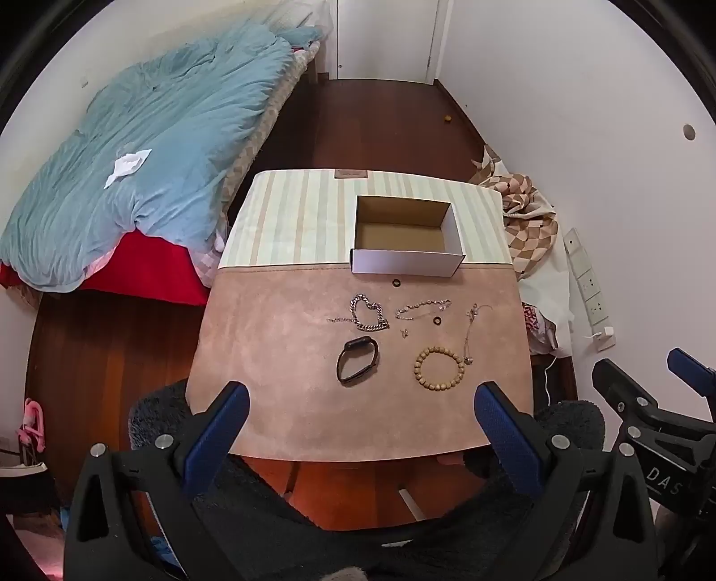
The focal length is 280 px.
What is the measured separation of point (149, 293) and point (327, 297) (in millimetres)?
549

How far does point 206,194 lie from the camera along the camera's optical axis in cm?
43.9

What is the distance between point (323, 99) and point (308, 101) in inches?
4.49

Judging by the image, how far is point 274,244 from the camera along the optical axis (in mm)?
461

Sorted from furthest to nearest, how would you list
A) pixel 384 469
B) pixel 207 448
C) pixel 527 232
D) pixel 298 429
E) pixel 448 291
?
1. pixel 527 232
2. pixel 384 469
3. pixel 448 291
4. pixel 298 429
5. pixel 207 448

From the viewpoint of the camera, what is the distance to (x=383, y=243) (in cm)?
46.0

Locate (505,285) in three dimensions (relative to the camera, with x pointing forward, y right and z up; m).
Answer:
(0.439, 0.258, 0.031)

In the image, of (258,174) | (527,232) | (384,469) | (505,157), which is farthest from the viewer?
(505,157)

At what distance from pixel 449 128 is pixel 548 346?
150.5 cm

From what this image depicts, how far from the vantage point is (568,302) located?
0.70 metres

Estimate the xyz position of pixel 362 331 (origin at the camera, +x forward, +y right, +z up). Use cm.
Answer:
(39.8, 0.4, -4.1)

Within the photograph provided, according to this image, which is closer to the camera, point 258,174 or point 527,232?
point 258,174

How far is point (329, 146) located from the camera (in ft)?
4.31

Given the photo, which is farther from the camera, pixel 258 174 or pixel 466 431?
pixel 258 174

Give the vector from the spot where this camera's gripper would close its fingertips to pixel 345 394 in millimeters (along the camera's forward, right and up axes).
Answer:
(228, -19, -90)

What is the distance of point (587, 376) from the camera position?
636mm

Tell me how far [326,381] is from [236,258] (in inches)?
10.45

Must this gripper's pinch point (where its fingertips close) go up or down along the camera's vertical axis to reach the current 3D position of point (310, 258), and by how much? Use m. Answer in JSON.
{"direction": "up", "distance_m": 0.110}

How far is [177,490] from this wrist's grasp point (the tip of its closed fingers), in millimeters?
97

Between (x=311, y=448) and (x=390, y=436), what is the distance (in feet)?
0.35

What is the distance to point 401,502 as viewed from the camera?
2.148 ft

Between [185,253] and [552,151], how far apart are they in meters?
1.25

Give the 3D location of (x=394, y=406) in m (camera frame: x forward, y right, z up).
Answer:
(0.353, 0.048, -0.141)

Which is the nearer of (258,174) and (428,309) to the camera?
(428,309)

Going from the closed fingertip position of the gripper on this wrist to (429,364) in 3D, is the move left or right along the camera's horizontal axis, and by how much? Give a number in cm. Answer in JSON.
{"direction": "right", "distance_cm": 10.0}

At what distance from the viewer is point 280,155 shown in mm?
1273

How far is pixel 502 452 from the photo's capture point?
3.46 inches
